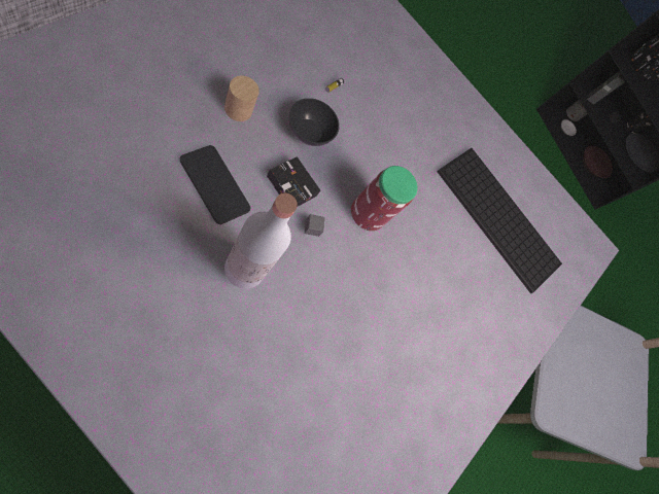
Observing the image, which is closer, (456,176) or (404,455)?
(404,455)

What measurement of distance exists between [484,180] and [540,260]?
23.1 centimetres

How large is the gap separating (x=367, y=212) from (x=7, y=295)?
0.633 meters

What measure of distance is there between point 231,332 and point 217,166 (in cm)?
32.7

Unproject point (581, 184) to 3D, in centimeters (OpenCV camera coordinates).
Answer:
(129.1, -31.9, 247.1)

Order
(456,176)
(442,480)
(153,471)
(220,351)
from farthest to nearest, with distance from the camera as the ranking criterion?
(456,176) > (442,480) > (220,351) > (153,471)

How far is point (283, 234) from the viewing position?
705 millimetres

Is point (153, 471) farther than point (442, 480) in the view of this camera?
No

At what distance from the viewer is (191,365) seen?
0.815m

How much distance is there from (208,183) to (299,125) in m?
0.252

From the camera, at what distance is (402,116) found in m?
1.164

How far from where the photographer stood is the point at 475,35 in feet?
8.494

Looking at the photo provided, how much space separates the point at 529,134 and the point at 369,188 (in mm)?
1865

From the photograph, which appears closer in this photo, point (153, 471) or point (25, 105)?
point (153, 471)

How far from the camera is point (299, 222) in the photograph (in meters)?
0.975

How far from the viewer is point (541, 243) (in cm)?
115.8

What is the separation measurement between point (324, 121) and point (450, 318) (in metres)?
0.505

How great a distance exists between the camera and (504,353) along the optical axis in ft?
3.403

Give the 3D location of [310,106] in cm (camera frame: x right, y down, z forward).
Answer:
(-4.1, -30.6, 104.9)

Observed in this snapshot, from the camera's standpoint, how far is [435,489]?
0.887m

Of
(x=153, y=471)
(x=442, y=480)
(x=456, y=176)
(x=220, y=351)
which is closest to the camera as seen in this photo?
(x=153, y=471)

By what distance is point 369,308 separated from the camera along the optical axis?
964mm

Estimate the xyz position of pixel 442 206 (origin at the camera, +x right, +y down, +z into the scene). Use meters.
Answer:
(0.261, -0.094, 1.114)
